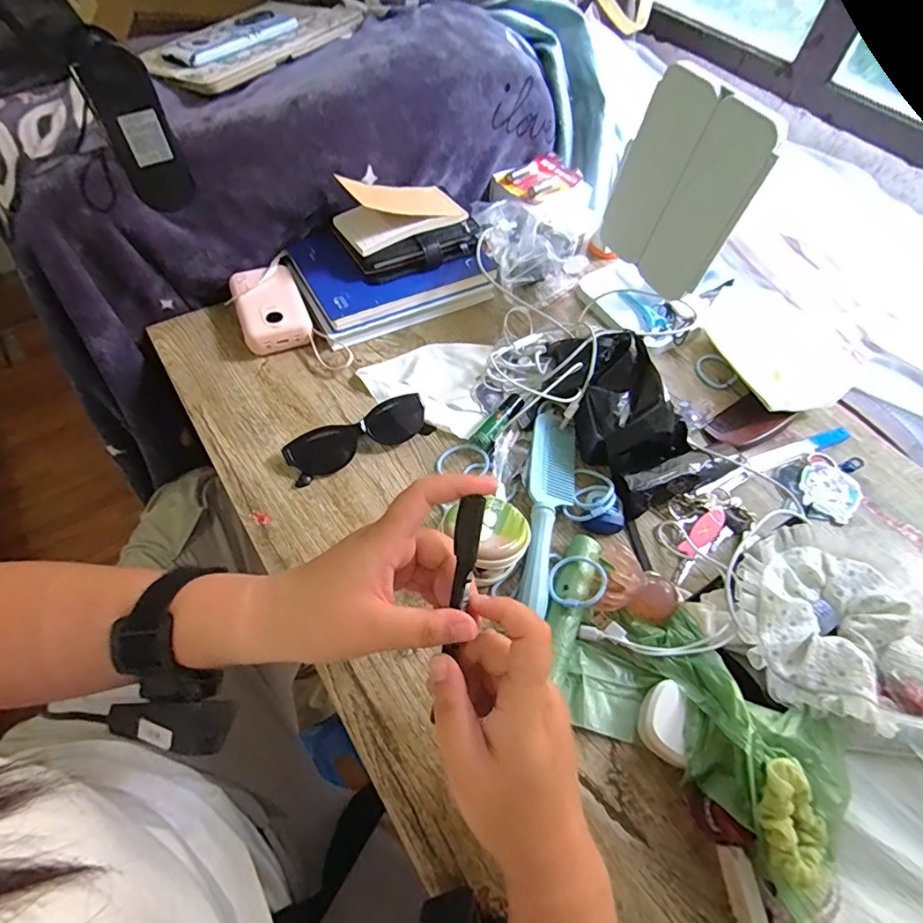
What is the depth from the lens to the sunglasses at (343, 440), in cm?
48.1
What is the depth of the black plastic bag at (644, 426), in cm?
49.0
